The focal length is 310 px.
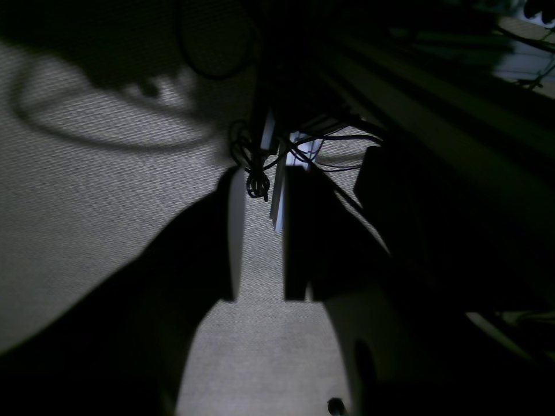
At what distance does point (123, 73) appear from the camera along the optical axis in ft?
1.749

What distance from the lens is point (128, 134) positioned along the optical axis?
0.590m

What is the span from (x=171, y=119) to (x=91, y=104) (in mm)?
140

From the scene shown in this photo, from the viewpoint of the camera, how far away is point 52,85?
53.2 cm

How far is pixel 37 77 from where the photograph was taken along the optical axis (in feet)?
1.719

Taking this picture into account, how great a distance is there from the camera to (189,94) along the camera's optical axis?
1.844 ft

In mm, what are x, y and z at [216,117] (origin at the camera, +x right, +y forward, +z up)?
(-115, 588, 169)

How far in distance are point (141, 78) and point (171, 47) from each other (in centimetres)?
7.6

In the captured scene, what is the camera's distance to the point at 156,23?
50.0 centimetres

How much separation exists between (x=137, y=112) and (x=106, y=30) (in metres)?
0.133

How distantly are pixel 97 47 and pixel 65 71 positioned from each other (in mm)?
73

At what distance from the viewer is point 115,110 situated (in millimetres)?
563

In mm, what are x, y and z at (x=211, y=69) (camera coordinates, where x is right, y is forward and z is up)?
(-115, 543, 240)

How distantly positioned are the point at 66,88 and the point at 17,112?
0.106 meters

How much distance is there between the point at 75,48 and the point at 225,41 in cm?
24.5

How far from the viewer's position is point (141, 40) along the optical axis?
0.511 m

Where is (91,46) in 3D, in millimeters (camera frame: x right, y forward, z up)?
(-306, 508, 264)

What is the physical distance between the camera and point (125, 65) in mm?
528
